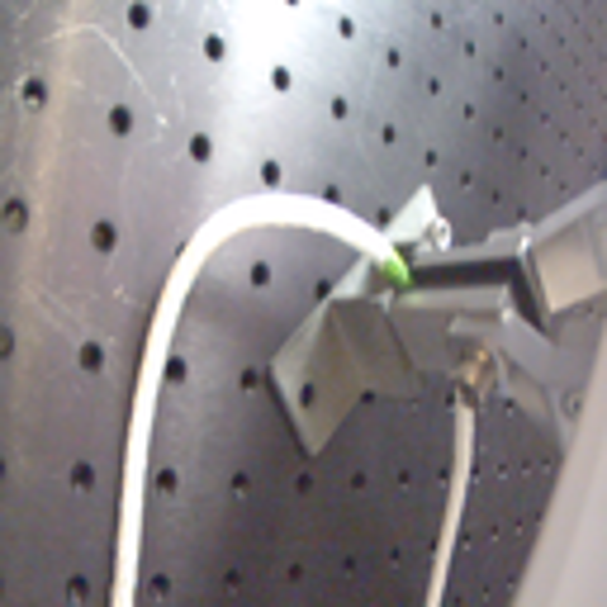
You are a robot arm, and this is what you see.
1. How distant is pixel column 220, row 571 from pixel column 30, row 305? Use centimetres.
about 8.4 cm
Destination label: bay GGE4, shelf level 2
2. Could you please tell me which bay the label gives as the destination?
GGE4
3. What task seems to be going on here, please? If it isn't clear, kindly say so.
Unclear, possibly cable connection work
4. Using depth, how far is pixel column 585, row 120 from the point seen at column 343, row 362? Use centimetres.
about 24.6 cm
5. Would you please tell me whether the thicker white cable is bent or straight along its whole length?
Bent into an arch
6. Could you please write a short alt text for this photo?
Pale cables by a metal bracket on a perforated surface
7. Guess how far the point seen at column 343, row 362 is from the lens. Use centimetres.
about 17.2 cm
